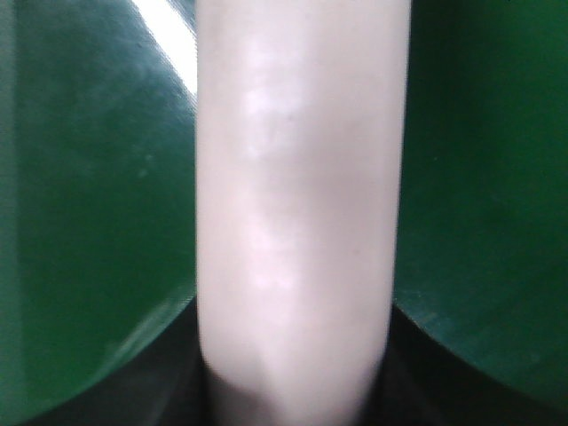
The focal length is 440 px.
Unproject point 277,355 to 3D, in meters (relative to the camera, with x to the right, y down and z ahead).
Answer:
(-0.001, 0.027, 0.075)

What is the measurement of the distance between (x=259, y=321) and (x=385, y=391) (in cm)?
2.3

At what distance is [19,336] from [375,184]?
0.651 ft

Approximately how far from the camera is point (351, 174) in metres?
0.08

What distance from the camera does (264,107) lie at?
7.5 cm

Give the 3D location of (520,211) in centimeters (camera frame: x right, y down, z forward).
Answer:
(8.8, 0.5, 16.6)

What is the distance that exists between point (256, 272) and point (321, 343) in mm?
16

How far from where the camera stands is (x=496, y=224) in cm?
16.8

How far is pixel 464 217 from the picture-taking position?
0.17 meters

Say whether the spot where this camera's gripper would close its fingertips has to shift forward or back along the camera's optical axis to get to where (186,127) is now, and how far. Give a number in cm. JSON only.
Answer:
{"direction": "forward", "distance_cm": 5.5}

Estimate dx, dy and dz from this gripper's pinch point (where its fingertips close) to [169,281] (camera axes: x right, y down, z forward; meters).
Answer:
(-0.050, 0.006, 0.070)

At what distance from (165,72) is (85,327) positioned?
119 millimetres

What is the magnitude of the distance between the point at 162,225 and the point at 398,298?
0.334ft

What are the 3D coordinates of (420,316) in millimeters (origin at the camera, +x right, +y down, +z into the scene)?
(55, 48, 179)

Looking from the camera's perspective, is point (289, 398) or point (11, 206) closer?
point (289, 398)

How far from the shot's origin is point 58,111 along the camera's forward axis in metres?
0.18

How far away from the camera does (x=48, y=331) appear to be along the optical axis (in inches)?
7.98

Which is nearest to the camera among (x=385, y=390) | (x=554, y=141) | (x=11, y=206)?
(x=385, y=390)

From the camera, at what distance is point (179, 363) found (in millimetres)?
77

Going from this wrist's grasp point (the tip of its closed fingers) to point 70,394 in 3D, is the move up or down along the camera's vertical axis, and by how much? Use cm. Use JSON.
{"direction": "down", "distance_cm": 6.2}

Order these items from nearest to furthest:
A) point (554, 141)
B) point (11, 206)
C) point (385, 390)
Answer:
point (385, 390), point (554, 141), point (11, 206)

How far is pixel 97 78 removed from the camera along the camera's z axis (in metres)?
0.18

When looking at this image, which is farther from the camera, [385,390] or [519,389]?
[519,389]

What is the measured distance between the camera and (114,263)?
0.19 meters

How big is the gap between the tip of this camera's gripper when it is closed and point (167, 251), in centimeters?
8.4

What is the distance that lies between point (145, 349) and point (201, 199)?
3.0cm

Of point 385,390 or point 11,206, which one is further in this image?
point 11,206
